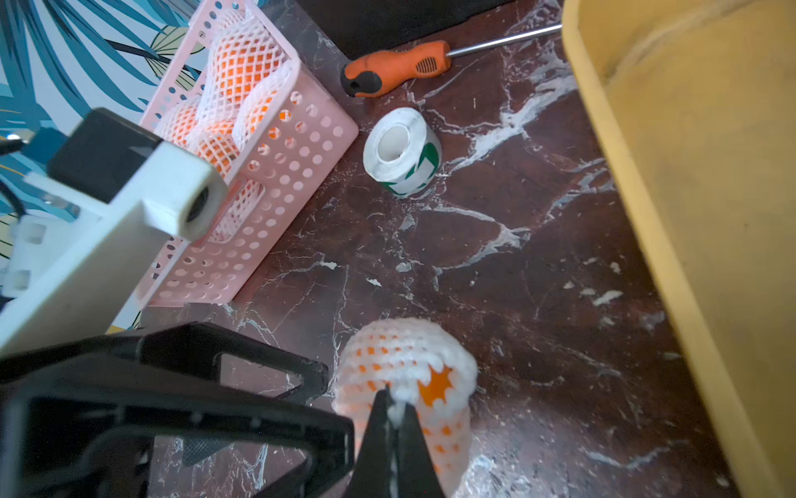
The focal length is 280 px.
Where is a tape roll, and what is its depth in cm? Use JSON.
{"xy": [402, 158], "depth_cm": 19.4}
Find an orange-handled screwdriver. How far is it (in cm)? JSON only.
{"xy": [377, 73], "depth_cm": 23.3}
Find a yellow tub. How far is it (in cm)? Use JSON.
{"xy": [684, 68], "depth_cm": 13.7}
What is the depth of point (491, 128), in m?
0.192
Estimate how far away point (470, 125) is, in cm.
20.2
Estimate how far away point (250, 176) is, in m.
0.222
